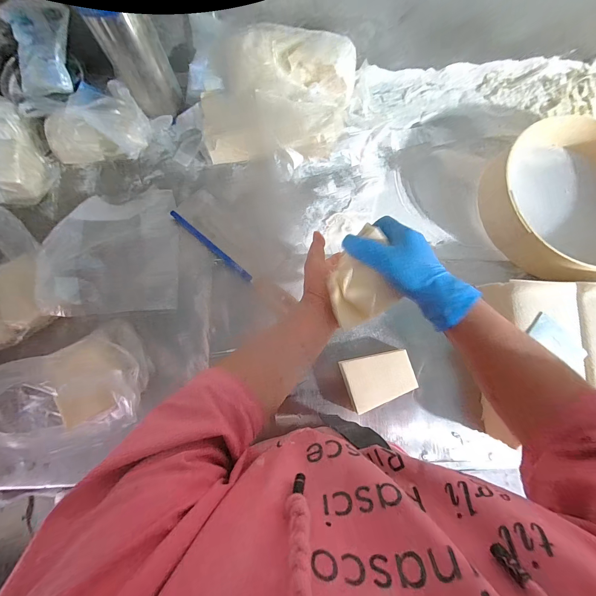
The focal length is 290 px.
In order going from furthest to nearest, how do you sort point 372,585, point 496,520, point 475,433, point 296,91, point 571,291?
point 296,91, point 475,433, point 571,291, point 496,520, point 372,585

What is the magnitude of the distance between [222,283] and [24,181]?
0.393 meters

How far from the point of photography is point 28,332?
0.488 meters

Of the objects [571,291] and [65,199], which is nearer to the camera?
[571,291]

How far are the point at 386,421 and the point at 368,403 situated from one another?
63 mm

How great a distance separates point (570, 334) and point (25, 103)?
990 millimetres

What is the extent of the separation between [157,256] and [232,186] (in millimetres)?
197

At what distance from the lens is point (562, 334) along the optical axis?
44.0cm

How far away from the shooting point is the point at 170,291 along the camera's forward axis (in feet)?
1.734

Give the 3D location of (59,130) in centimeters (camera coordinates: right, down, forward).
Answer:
(-42.1, -29.6, 51.1)

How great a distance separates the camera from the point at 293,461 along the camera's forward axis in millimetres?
218

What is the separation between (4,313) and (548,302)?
0.865m

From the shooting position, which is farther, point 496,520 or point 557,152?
point 557,152

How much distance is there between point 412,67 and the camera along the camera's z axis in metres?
0.618

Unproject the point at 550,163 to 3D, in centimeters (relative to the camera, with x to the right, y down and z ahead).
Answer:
(52.4, -28.1, 60.1)

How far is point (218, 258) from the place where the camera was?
523 mm

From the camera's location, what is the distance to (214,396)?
267mm

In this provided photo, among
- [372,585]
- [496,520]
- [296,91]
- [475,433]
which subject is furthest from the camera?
[296,91]

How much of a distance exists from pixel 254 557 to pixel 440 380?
0.439m

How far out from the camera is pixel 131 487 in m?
0.197

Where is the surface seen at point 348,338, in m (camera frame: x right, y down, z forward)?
(0.090, 0.072, 0.517)

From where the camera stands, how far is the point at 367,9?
50.4cm
